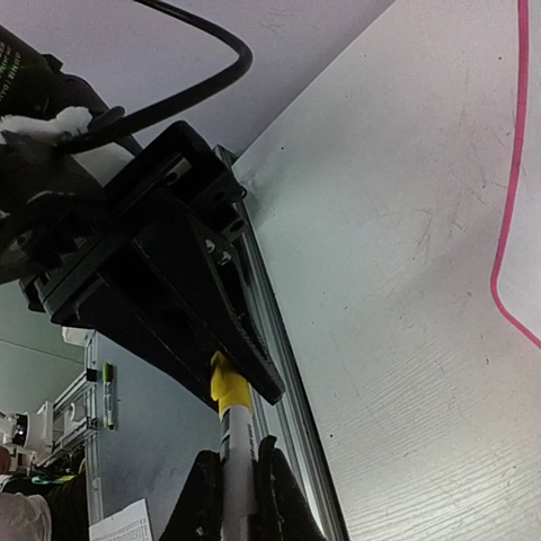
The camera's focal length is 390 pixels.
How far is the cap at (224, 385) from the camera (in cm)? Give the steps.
Actual span ≈ 1.2 cm
Endpoints: (211, 389), (245, 379)
Apparent span = sqrt((245 - 211)^2 + (389 - 379)^2) = 35 px
Depth = focal length * actual span / apparent span = 390 * 1.2 / 35 = 13.4 cm
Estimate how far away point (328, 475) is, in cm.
34.5
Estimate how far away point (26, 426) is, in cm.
95.4
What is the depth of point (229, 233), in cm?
18.8
